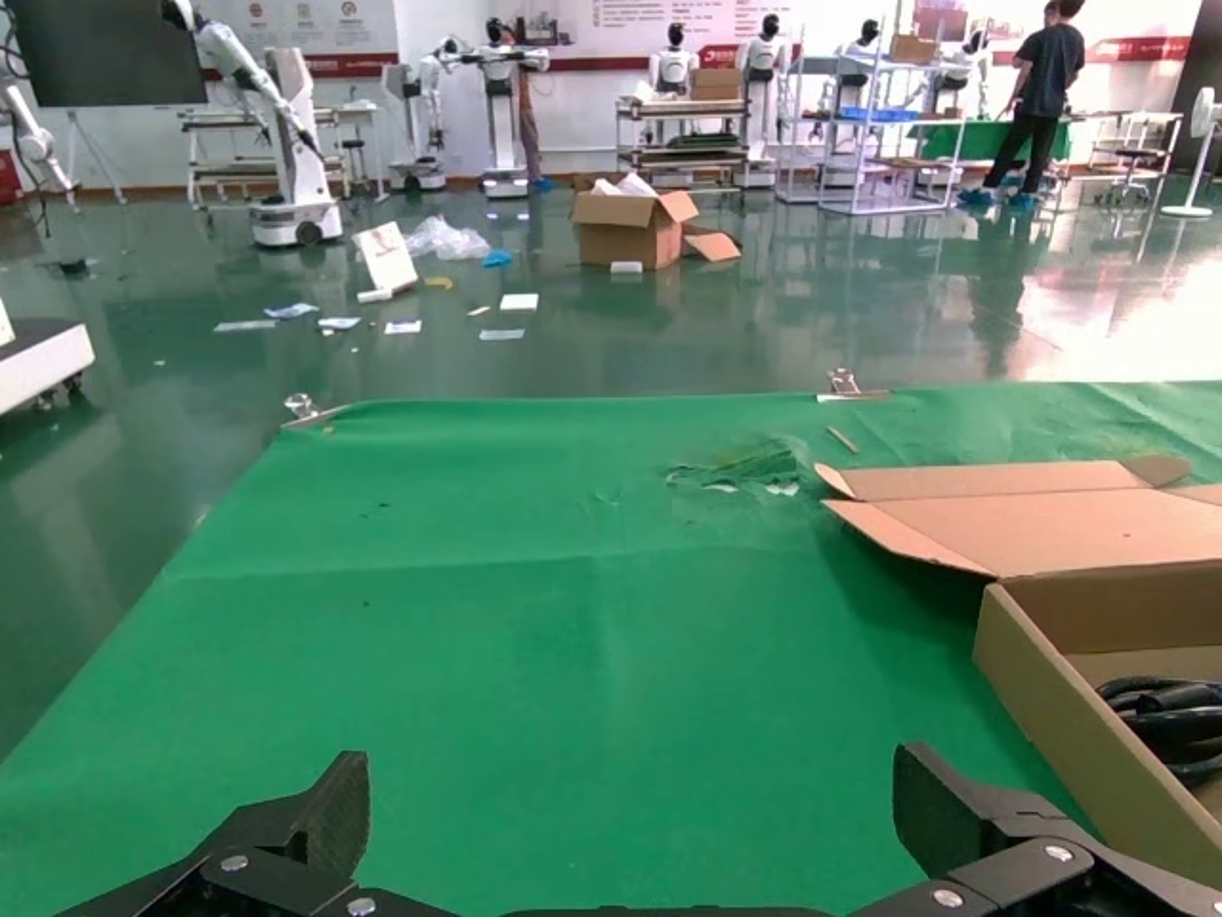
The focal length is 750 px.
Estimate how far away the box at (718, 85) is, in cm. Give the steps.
Real size ≈ 31.7 cm
Endpoints: (694, 85), (741, 85)
Size in the image = 741 − 694 = 47 px
Distance from the camera = focal length × real size / size in the image = 750 × 31.7 / 47 = 505.9 cm
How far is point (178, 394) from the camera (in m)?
2.69
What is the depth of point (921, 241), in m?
4.41
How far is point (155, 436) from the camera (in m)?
2.40
